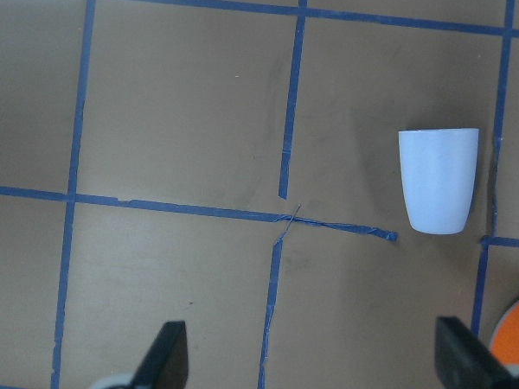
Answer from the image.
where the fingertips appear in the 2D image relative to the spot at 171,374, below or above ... above
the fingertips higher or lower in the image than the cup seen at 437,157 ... lower
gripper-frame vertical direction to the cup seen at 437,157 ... up
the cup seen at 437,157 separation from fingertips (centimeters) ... 28.7
